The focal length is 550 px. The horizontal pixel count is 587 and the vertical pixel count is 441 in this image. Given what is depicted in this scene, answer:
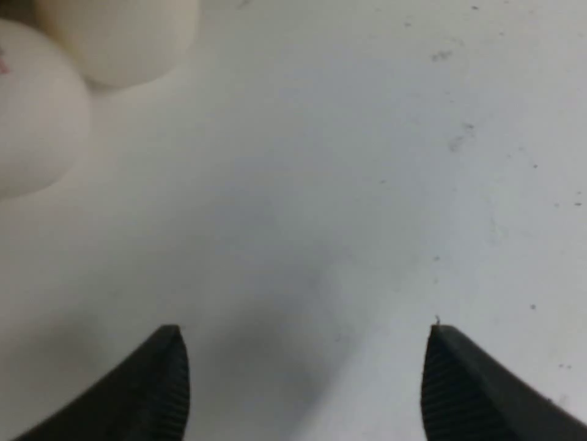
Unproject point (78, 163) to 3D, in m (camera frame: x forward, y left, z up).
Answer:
(0.151, 0.058, 0.015)

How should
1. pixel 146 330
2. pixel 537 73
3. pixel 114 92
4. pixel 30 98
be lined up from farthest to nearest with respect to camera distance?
pixel 537 73 > pixel 114 92 > pixel 146 330 > pixel 30 98

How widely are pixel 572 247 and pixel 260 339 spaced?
97mm

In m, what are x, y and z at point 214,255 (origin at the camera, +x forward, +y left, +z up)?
(0.148, 0.021, -0.009)

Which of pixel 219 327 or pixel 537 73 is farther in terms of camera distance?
pixel 537 73

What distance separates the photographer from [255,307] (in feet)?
0.475

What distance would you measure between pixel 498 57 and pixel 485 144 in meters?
0.034

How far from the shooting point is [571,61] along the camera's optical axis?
0.189m

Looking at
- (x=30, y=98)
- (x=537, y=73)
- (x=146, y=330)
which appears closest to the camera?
(x=30, y=98)

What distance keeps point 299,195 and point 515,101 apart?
80 mm

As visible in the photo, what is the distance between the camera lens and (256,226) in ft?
0.500

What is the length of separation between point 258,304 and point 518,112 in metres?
0.105

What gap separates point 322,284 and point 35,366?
0.242ft

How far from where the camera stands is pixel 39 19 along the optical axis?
0.145 metres

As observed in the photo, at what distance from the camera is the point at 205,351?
139 millimetres

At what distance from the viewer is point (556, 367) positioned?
0.151 m

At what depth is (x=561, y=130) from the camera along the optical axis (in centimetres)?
17.8

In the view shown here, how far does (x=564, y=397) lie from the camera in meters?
0.149

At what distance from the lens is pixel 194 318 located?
0.465 feet

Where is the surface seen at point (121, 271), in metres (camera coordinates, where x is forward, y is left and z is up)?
(0.143, 0.044, -0.013)

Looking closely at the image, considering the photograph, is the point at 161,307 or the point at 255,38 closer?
the point at 161,307

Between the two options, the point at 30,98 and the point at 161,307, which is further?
the point at 161,307
